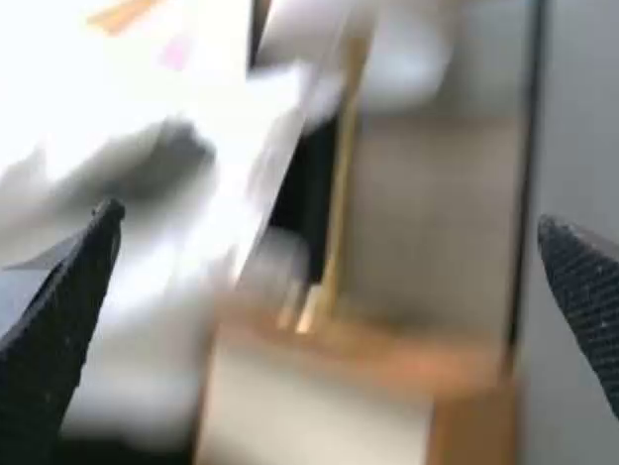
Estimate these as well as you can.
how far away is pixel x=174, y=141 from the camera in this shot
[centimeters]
That's 78.3 centimeters.
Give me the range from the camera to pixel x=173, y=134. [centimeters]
Somewhere near 77.5 centimeters.
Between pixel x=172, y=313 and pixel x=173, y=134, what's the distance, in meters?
I'd say 0.223 meters.
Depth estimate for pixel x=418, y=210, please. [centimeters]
That's 88.6 centimeters.
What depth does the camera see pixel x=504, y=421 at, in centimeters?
Maybe 68.7 centimeters.
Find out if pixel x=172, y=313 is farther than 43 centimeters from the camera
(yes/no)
Yes.
